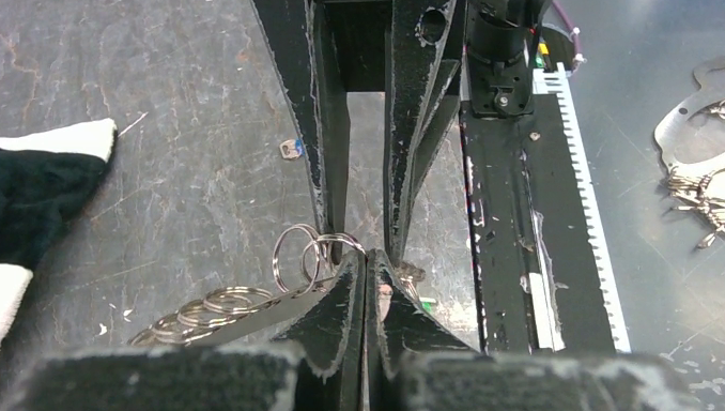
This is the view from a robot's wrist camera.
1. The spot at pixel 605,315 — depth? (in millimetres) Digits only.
414
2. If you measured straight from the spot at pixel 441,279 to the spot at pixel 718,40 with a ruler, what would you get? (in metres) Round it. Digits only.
0.47
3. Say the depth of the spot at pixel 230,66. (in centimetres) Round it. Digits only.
58
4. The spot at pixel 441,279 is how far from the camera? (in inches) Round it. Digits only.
17
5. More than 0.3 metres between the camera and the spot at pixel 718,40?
yes
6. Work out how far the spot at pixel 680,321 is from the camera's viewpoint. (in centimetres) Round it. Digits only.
41
